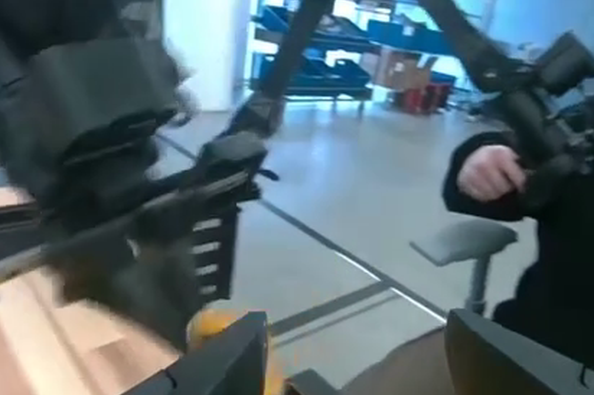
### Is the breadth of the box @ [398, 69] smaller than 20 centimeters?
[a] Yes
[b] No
b

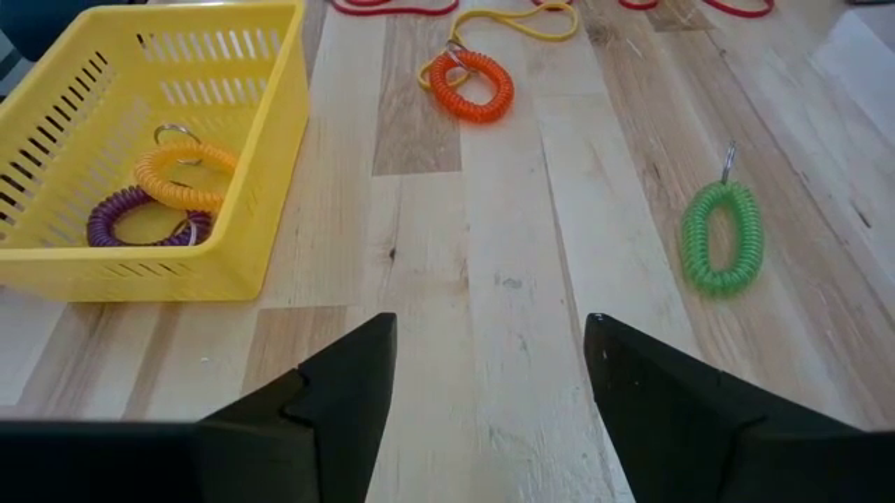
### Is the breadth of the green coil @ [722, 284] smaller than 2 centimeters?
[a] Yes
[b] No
b

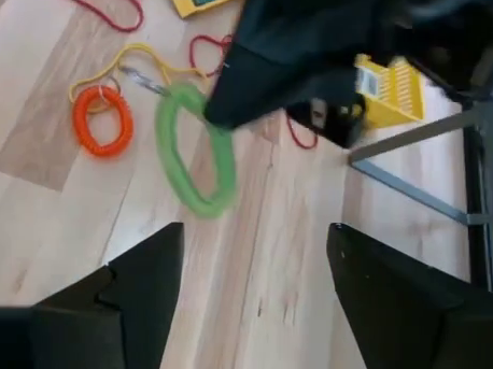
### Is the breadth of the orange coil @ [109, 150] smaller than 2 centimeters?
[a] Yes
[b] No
b

